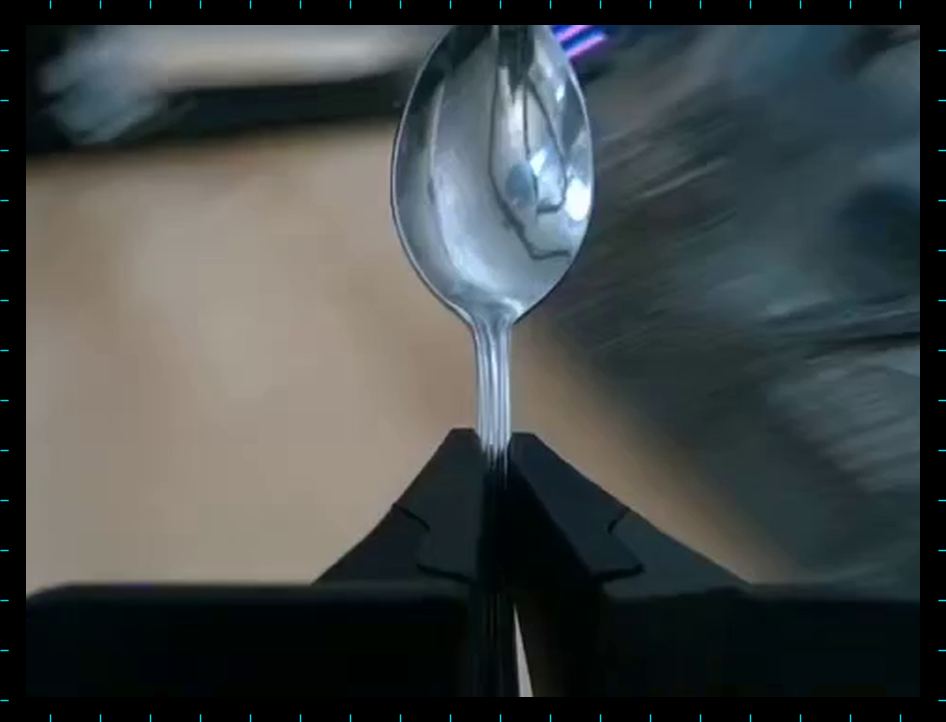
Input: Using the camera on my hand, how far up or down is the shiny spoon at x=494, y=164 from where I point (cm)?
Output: Aligning the fingers with the shiny spoon at x=494, y=164, as seen in the wrist camera, takes a vertical move of 5.0 cm up.
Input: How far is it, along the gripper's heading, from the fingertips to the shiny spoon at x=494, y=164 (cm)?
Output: In the gripper's forward direction, the gap from the tips to the shiny spoon at x=494, y=164 measures 1.6 cm.
